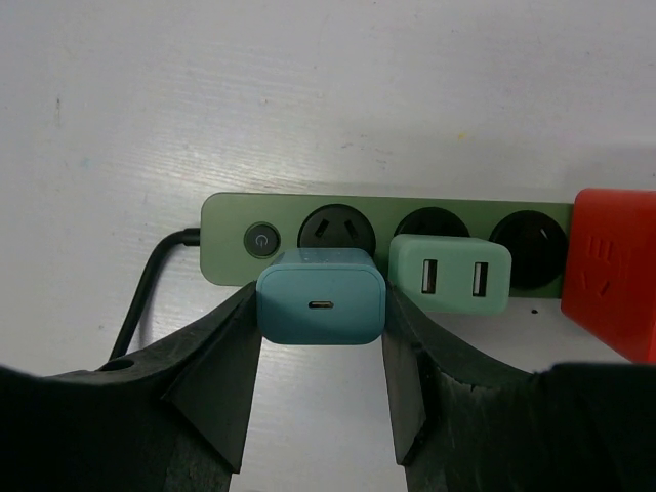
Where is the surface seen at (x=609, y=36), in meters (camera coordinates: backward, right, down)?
(-0.208, 0.143, -0.108)

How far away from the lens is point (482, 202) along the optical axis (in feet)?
0.61

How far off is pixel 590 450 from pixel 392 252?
0.14 metres

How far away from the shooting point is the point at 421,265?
0.14 m

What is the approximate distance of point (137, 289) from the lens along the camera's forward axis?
0.22m

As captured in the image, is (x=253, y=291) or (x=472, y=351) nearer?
(x=472, y=351)

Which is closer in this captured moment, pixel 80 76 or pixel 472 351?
pixel 472 351

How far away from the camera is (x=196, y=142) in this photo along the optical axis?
8.61 inches

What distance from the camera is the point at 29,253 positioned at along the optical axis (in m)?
0.23

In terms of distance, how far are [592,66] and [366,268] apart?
179 millimetres

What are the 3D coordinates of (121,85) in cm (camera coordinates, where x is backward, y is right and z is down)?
(-21.9, -11.8, -8.7)

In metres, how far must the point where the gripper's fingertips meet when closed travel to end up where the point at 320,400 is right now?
0.10

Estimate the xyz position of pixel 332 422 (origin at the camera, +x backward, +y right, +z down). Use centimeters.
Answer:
(-22.3, -0.2, 9.9)

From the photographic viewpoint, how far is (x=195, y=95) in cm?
21.7

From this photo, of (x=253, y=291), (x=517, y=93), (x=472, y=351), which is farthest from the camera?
(x=517, y=93)

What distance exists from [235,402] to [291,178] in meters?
0.13

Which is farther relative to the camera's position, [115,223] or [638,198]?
[115,223]

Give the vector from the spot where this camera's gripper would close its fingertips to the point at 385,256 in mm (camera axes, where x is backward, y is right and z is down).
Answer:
(-39, 28, -12)

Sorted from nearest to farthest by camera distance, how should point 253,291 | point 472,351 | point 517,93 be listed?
point 472,351
point 253,291
point 517,93

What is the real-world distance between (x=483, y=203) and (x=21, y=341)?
26.3 cm

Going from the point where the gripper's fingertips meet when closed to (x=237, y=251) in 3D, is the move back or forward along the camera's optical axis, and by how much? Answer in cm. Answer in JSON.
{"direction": "forward", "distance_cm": 4.3}

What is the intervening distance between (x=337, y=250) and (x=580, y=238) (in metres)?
0.11

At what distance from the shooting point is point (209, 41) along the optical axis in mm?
216

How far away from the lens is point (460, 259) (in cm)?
14.3

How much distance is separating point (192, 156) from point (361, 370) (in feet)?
0.49

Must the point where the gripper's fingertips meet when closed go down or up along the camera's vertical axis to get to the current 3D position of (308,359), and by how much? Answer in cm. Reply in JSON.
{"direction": "down", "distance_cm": 4.5}

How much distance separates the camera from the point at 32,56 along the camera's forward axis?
0.22m
